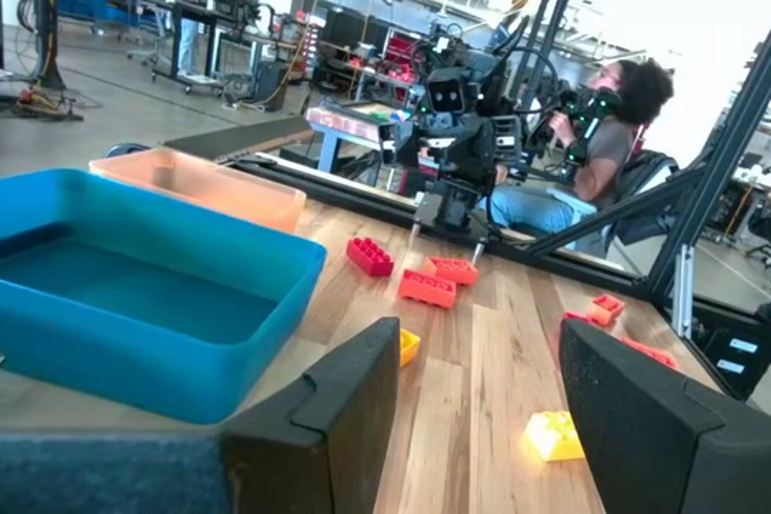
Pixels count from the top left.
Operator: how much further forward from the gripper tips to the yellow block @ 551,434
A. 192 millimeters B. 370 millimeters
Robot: A
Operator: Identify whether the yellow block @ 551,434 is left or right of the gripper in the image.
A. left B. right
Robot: B
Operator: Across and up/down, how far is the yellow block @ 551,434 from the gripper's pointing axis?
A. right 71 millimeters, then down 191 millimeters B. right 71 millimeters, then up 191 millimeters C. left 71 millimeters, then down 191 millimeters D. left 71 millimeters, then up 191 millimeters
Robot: A
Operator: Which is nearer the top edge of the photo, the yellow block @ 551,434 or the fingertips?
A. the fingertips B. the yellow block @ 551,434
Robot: A
